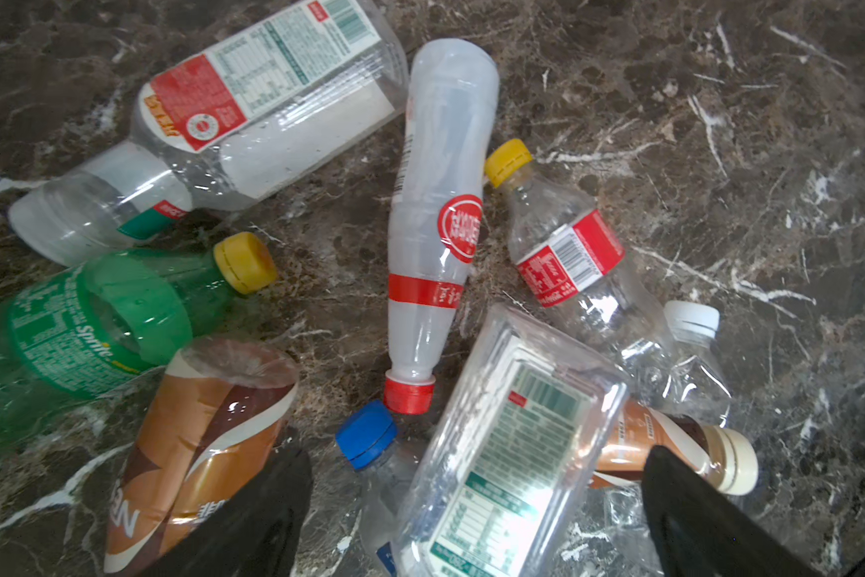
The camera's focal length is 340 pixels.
- vertical gripper-frame offset to the green plastic bottle near (92, 319), in cm?
- 0.5 cm up
- What lateral offset do the fingertips have to make up to be aligned with the green plastic bottle near (92, 319), in cm?
- 16.9 cm left
- Distance the end effector must still advance to come level with the green plastic bottle near (92, 319), in cm?
- ~6.2 cm
